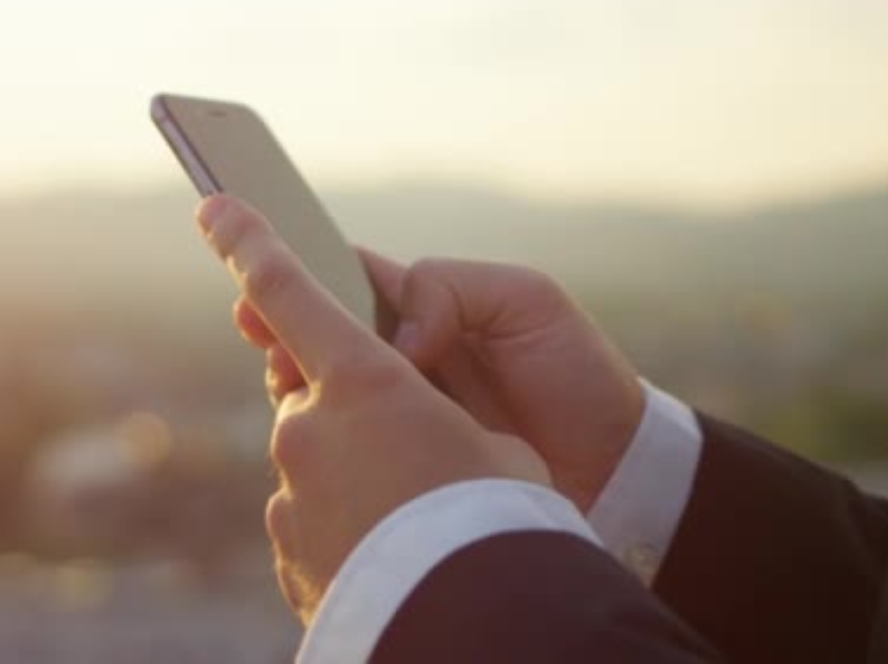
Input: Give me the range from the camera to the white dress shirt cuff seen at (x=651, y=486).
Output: about 1075 mm
